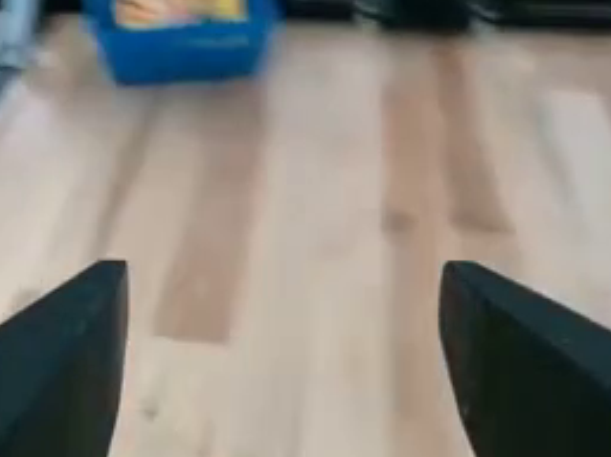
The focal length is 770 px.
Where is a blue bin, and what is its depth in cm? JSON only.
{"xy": [207, 50], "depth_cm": 64.5}
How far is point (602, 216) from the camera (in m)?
0.512
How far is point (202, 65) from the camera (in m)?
0.656
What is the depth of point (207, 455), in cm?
38.0
